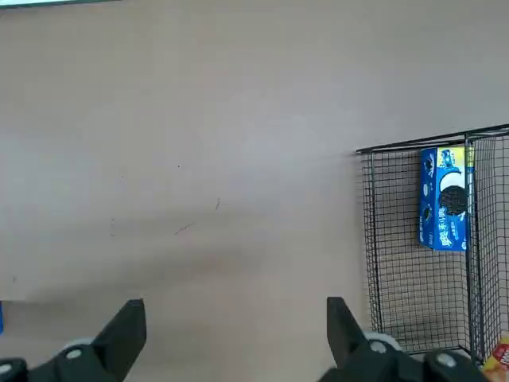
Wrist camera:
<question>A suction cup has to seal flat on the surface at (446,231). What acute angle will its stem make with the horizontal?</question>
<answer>~86 deg</answer>
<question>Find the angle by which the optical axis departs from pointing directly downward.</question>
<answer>~4 deg</answer>
